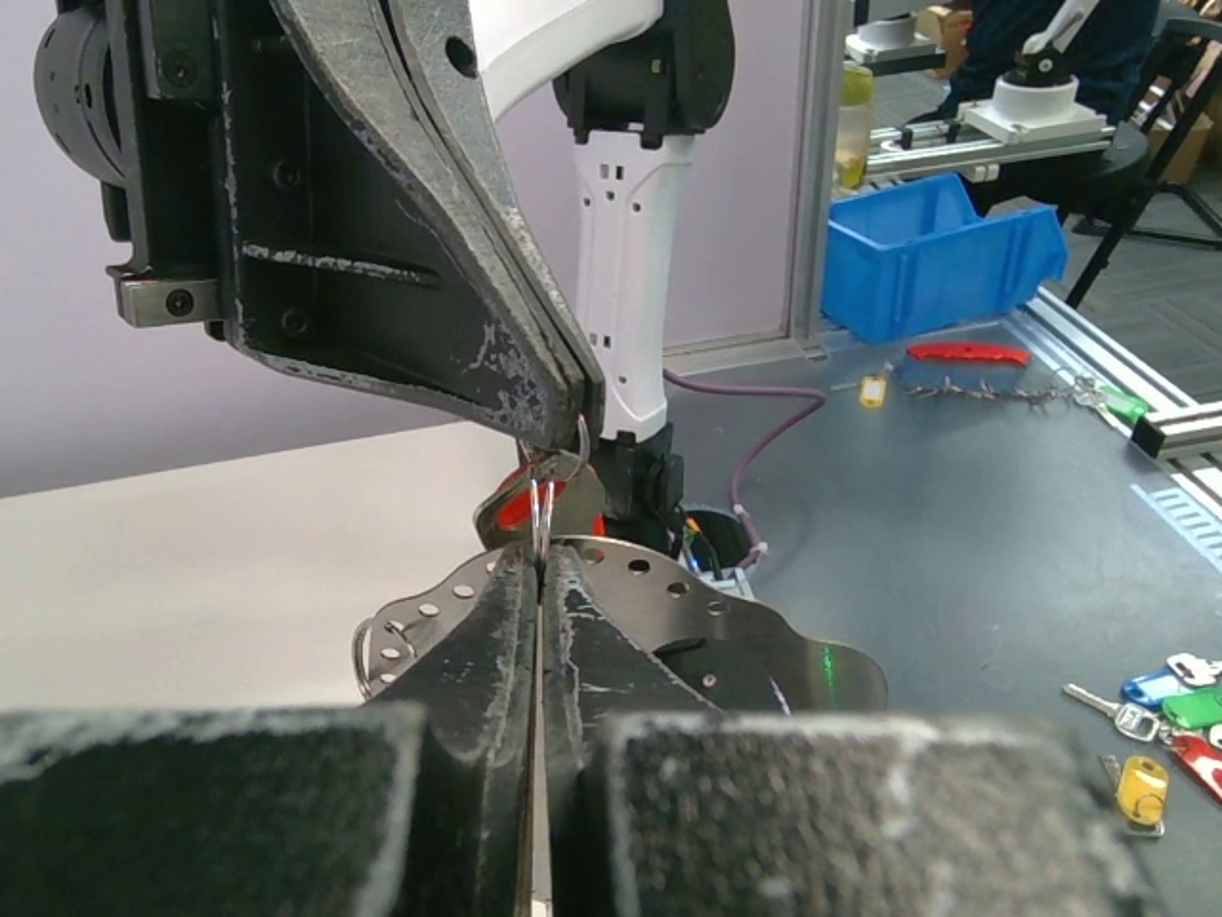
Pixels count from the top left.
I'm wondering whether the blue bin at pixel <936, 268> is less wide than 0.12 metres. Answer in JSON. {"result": false}
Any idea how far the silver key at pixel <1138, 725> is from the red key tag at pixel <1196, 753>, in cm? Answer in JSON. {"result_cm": 3.0}
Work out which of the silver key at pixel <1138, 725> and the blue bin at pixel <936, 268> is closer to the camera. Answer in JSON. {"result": "silver key"}
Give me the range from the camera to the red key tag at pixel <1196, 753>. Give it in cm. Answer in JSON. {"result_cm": 48.9}
